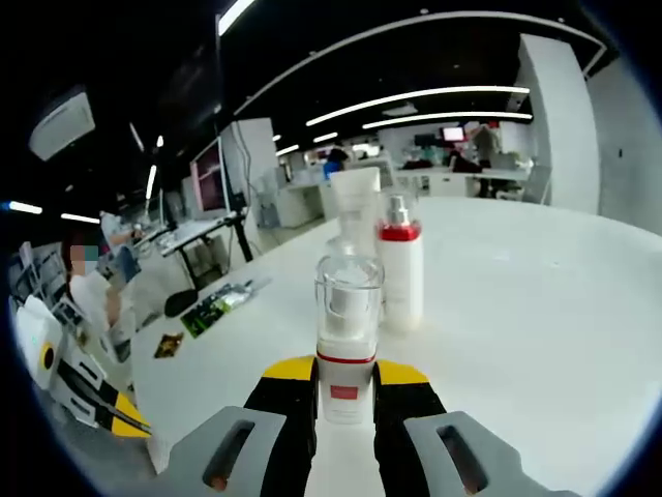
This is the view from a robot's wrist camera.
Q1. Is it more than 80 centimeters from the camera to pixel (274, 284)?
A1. No.

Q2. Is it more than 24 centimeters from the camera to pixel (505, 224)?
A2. Yes.

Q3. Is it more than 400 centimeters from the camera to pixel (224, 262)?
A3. No.

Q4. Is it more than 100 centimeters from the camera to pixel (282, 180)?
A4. Yes.

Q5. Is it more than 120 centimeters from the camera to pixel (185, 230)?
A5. No.

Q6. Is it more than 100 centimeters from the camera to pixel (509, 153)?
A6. Yes.

